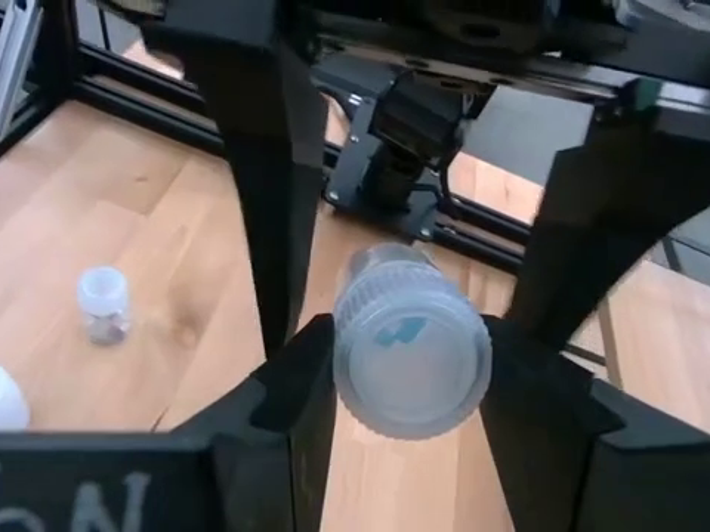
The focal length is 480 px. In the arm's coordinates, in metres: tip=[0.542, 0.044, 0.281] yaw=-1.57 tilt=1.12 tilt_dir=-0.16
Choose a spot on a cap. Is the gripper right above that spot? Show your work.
Cap: pixel (411, 362)
Spot straight below the gripper: (403, 347)
Offset right in the picture ≈ -0.002 m
Offset up in the picture ≈ -0.010 m
Picture right, in the arm's axes = (cos(yaw), sin(yaw)) = (cos(-1.57), sin(-1.57)) = (0.001, -1.000)
Picture up, in the arm's axes = (-sin(yaw), cos(yaw)) = (1.000, 0.001)
Move = offset right × picture right + offset up × picture up = -0.002 × (0.001, -1.000) + (-0.010) × (1.000, 0.001) = (-0.010, 0.002) m
Target = tip + move = (0.542, 0.044) + (-0.010, 0.002) = (0.532, 0.046) m
Distance to move = √((-0.010)² + 0.002²) = 0.010 m
Lined up (within 0.02 m)? 0.010 < 0.02, so yes
